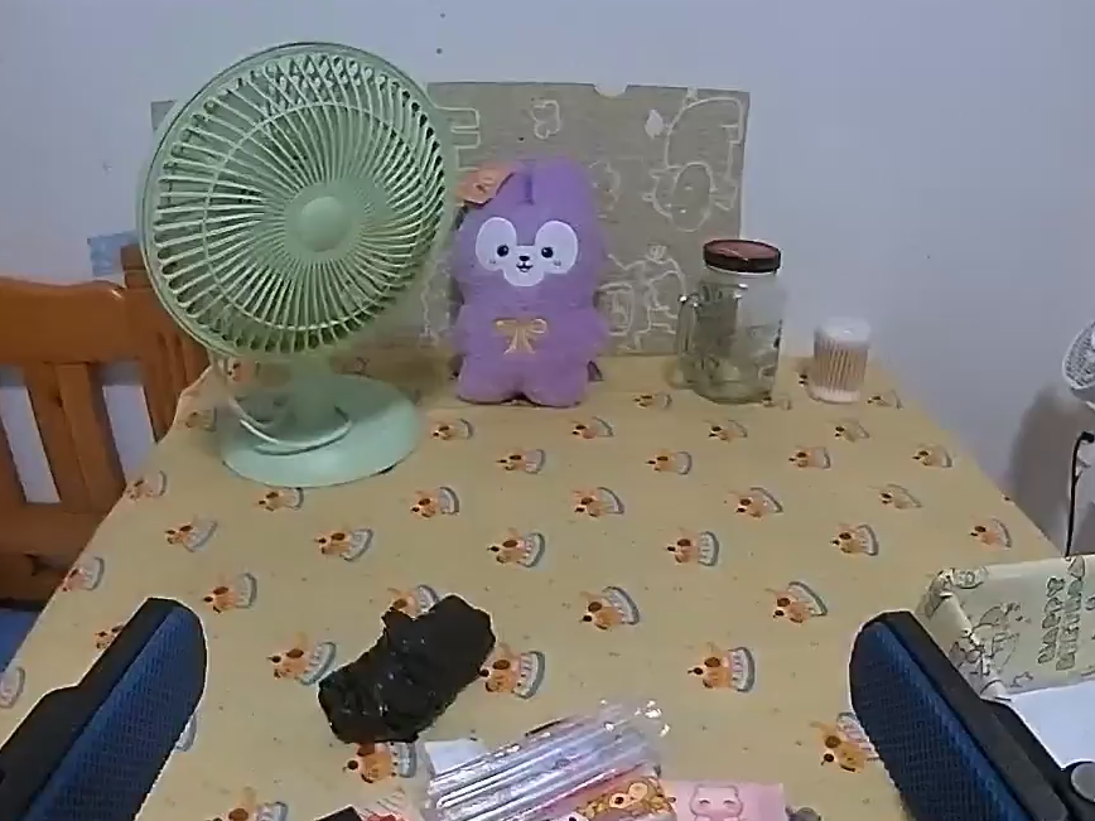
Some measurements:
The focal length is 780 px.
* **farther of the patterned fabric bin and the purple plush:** the purple plush
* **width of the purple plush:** 0.125 metres
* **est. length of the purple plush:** 0.222 metres
